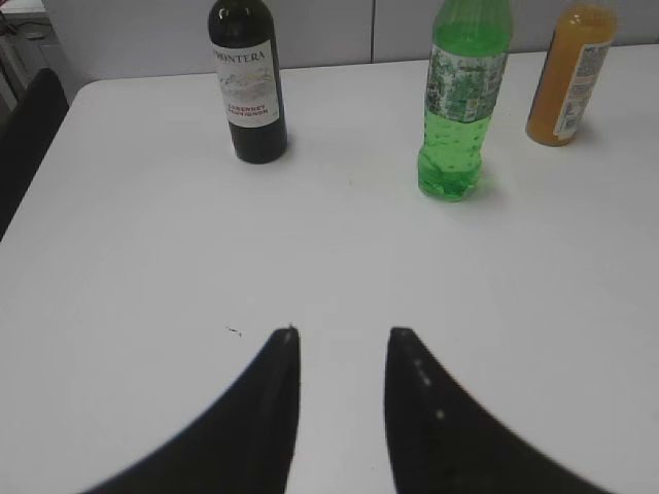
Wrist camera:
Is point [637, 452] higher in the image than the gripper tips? No.
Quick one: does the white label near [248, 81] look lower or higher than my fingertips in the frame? In the frame, the white label near [248, 81] appears higher than the fingertips.
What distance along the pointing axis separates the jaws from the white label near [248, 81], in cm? 40 cm forward.
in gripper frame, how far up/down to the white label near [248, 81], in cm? Go 4 cm up.
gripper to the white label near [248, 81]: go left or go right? From what I can see, left.
